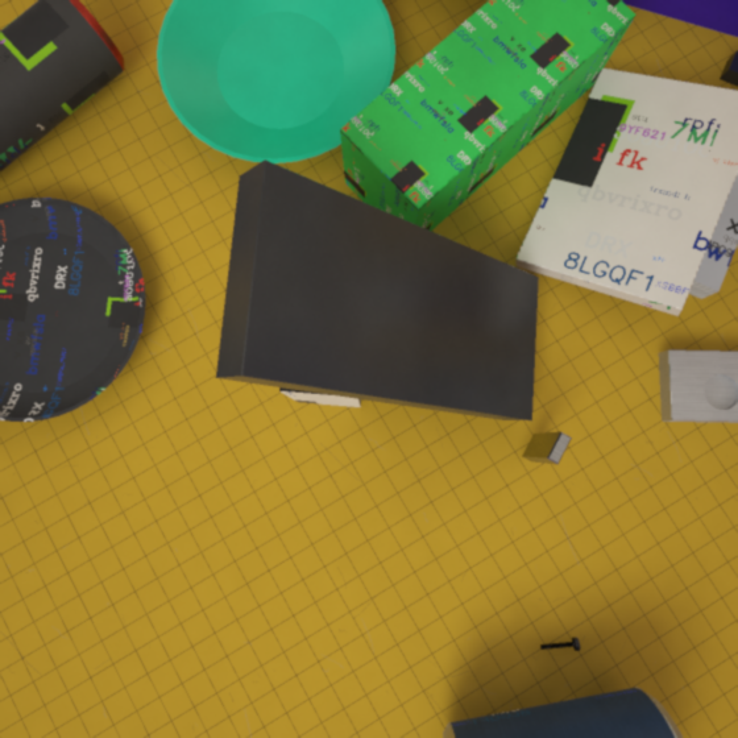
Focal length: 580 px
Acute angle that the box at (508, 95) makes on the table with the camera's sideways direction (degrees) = 43°
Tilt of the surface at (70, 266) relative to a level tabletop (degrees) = 0°
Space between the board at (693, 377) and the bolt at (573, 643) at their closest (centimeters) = 13.6 cm
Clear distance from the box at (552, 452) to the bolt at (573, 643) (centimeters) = 10.1 cm
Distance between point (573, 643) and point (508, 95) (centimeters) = 30.6 cm
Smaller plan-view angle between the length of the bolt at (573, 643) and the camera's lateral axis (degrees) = 5°
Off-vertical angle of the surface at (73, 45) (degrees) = 47°
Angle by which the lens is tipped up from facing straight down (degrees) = 8°
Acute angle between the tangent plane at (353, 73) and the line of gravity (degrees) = 61°
